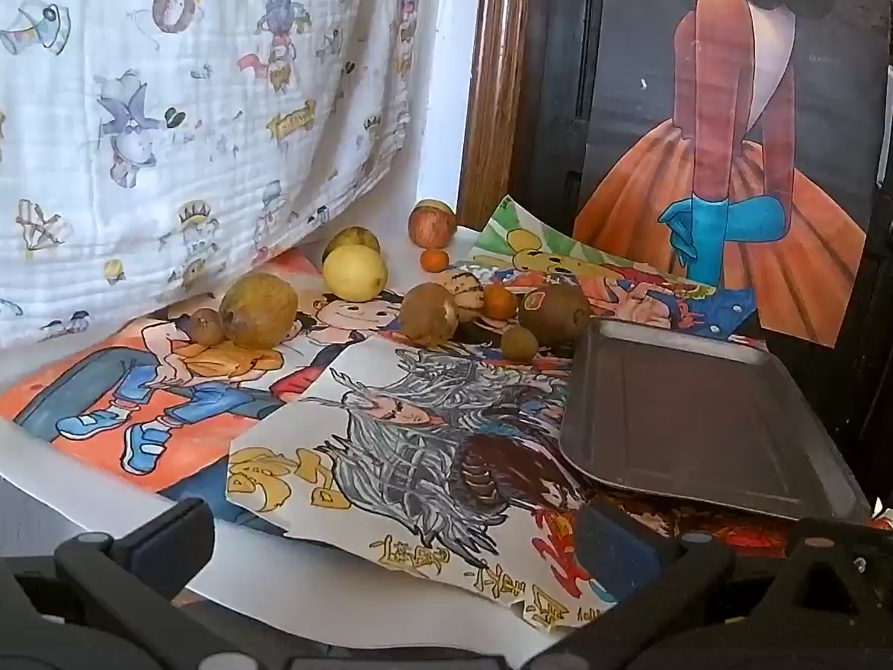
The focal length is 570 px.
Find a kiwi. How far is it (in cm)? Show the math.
Location: (554, 312)
Opposite edges: (532, 291), (581, 334)
Size in pixels = sqrt((581 - 532)**2 + (334 - 291)**2) = 65 px
Real size ~ 5.5 cm
Depth = focal length * real size / size in pixels = 570 * 5.5 / 65 = 48.2 cm
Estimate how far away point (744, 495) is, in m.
0.271
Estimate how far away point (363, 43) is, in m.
0.560
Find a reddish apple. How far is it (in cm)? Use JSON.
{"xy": [432, 223], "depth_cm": 75.6}
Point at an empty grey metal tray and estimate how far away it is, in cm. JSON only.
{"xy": [695, 418], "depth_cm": 36.8}
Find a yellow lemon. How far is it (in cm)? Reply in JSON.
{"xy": [353, 270], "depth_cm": 50.4}
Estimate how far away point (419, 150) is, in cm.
83.7
